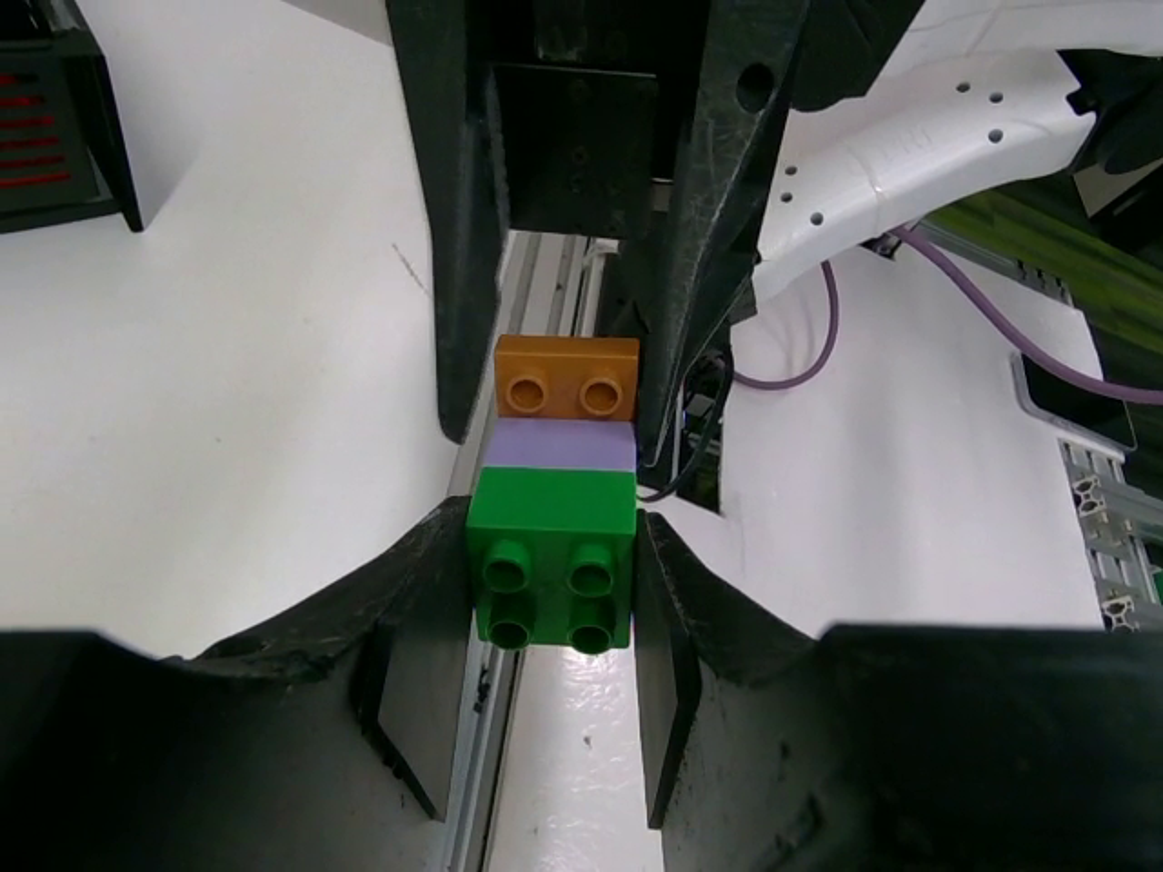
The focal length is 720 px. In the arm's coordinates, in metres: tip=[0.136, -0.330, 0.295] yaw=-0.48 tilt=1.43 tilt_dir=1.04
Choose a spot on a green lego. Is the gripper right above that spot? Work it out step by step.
Green lego: at (551, 531)
Where the gripper would land: (552, 522)
Error right in the image ≈ -0.005 m
Error up in the image ≈ -0.008 m
Image right, in the arm's axes = (cos(yaw), sin(yaw)) = (cos(-0.48), sin(-0.48)) = (0.887, -0.462)
Image up, in the arm's axes = (-sin(yaw), cos(yaw)) = (0.462, 0.887)
Move = error right × image right + error up × image up = -0.005 × (0.887, -0.462) + (-0.008) × (0.462, 0.887) = (-0.008, -0.005) m
Goal = tip + move = (0.136, -0.330) + (-0.008, -0.005) = (0.128, -0.335) m
Length of the move = √((-0.008)² + (-0.005)²) = 0.009 m
Lined up (within 0.02 m)? 0.009 < 0.02, so yes
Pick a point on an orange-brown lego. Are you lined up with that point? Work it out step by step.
Orange-brown lego: at (551, 376)
Where the gripper would land: (552, 522)
Error right in the image ≈ -0.004 m
Error up in the image ≈ 0.032 m
Image right, in the arm's axes = (cos(yaw), sin(yaw)) = (cos(-0.48), sin(-0.48)) = (0.887, -0.462)
Image up, in the arm's axes = (-sin(yaw), cos(yaw)) = (0.462, 0.887)
Move = error right × image right + error up × image up = -0.004 × (0.887, -0.462) + 0.032 × (0.462, 0.887) = (0.011, 0.030) m
Goal = tip + move = (0.136, -0.330) + (0.011, 0.030) = (0.147, -0.300) m
Length of the move = √(0.011² + 0.030²) = 0.032 m
Lined up (within 0.02 m)? 0.032 ≥ 0.02, so no
